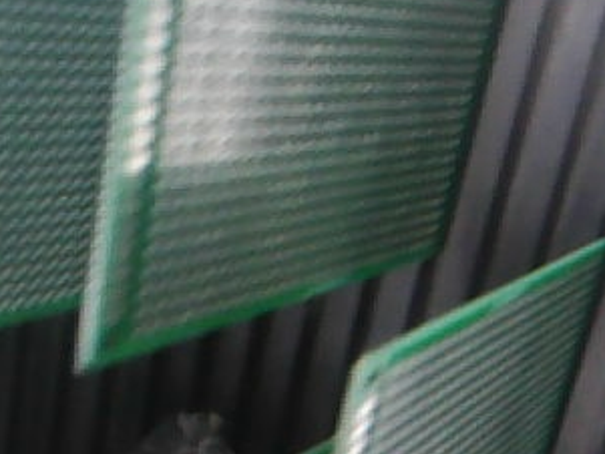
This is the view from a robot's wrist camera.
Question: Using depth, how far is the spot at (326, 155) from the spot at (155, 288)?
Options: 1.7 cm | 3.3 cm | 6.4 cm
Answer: 3.3 cm

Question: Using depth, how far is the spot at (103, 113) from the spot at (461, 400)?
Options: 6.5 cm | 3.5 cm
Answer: 6.5 cm

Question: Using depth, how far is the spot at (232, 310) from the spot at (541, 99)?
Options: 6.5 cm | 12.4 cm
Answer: 6.5 cm

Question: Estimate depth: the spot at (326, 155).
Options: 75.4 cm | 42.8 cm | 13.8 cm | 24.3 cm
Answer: 13.8 cm

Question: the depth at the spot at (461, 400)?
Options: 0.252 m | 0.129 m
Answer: 0.129 m

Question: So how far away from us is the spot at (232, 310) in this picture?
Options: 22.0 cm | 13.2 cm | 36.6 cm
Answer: 13.2 cm

